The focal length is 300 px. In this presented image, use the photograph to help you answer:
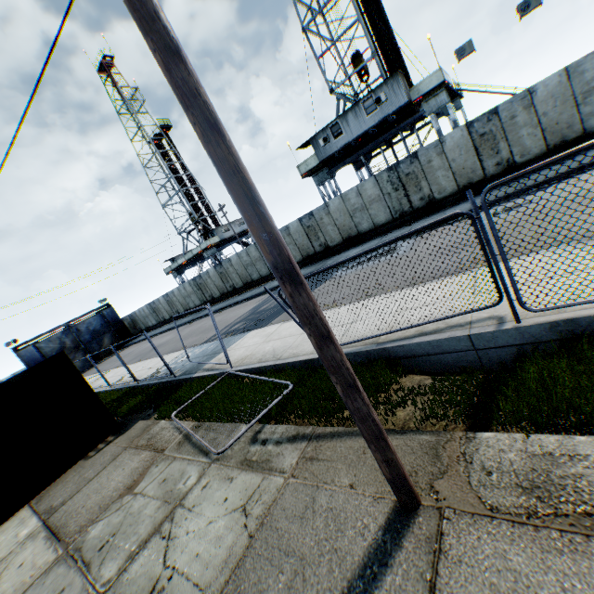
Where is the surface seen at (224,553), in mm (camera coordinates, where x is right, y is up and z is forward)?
(-858, -3023, 3498)

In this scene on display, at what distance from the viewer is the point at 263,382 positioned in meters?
7.29

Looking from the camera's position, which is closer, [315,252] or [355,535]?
[355,535]

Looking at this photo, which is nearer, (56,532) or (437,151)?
(56,532)

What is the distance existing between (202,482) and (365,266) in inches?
441

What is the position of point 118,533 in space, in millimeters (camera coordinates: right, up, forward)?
(-2888, -3818, 4801)

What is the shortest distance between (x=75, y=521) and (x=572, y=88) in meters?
21.2

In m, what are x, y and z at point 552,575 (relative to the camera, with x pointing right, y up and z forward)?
(1.77, -1.93, 2.06)

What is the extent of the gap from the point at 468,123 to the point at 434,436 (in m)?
16.1

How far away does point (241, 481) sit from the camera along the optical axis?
4.48 metres

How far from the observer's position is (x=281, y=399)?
622cm

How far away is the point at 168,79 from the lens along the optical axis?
2.08 metres

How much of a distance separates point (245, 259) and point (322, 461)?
22908 millimetres

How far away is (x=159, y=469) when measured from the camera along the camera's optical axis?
600cm

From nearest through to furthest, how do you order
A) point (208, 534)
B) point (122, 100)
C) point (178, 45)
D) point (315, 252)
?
1. point (178, 45)
2. point (208, 534)
3. point (315, 252)
4. point (122, 100)

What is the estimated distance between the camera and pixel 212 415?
728 centimetres

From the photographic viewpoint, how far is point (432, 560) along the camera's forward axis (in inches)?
97.3

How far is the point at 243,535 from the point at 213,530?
58 cm

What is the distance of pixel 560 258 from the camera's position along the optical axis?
227 inches

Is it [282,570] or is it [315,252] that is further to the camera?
[315,252]

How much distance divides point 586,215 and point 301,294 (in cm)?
894

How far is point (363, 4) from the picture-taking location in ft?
68.8

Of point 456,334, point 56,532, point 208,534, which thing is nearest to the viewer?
point 208,534
